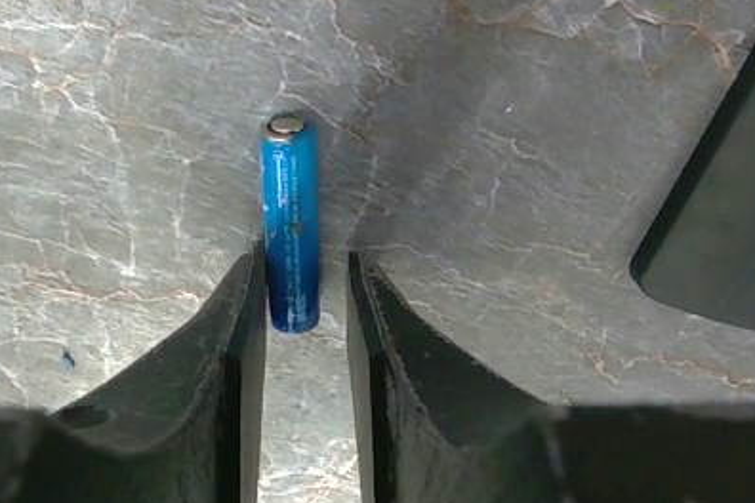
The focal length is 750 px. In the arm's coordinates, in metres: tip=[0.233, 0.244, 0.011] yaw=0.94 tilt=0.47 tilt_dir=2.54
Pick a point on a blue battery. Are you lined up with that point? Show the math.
Blue battery: at (290, 140)
Going straight down, the gripper lands at: (303, 269)
Error right in the picture ~ -0.002 m
Error up in the picture ~ 0.030 m
Picture right, in the arm's axes = (cos(yaw), sin(yaw)) = (cos(0.94), sin(0.94)) = (0.590, 0.808)
Picture up, in the arm's axes = (-sin(yaw), cos(yaw)) = (-0.808, 0.590)
Move = error right * picture right + error up * picture up = -0.002 * (0.590, 0.808) + 0.030 * (-0.808, 0.590) = (-0.025, 0.016) m
Target = tip + move = (0.233, 0.244) + (-0.025, 0.016) = (0.208, 0.260) m
Distance to move = sqrt((-0.025)**2 + 0.016**2) = 0.030 m
Lined up (within 0.02 m)? 0.030 >= 0.02, so no
